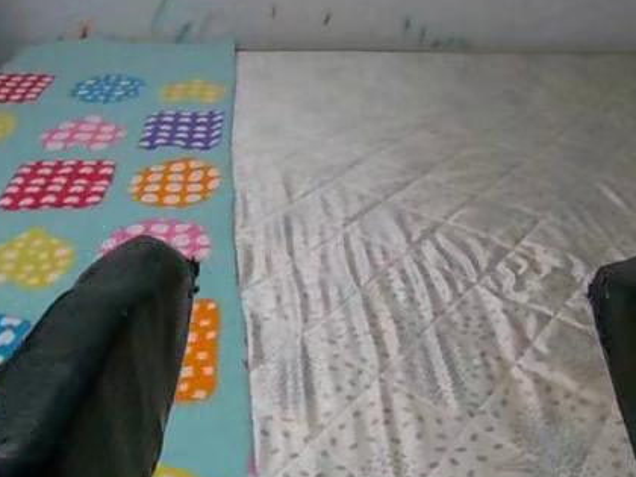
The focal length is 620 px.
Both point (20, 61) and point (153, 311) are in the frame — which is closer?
point (153, 311)

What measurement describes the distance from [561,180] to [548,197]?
0.065 metres

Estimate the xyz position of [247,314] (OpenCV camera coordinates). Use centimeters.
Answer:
(-7.6, 8.2, 67.5)

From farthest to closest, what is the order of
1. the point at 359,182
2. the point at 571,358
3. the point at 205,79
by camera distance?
the point at 205,79
the point at 359,182
the point at 571,358

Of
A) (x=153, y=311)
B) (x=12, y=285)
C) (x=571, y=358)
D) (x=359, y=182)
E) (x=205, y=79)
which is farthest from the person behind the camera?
(x=205, y=79)

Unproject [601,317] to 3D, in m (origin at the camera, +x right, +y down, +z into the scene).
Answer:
(0.048, 0.013, 0.102)

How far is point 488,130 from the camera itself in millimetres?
1076

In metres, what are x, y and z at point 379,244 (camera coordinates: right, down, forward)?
(0.079, 0.008, 0.784)

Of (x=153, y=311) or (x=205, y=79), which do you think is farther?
(x=205, y=79)

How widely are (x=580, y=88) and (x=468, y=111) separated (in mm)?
301

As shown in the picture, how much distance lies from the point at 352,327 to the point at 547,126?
0.654m

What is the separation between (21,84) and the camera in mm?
1156

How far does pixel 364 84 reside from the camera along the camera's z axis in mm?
1247

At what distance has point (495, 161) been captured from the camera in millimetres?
982

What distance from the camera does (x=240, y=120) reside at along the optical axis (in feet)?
3.549

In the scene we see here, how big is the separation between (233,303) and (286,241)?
136mm

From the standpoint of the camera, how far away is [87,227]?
0.797m

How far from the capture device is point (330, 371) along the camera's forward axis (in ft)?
1.997

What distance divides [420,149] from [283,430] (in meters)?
0.594

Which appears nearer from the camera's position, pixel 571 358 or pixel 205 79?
pixel 571 358

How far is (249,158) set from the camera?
38.26 inches

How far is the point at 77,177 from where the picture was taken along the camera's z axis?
0.899 m

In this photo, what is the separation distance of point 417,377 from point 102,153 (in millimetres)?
612
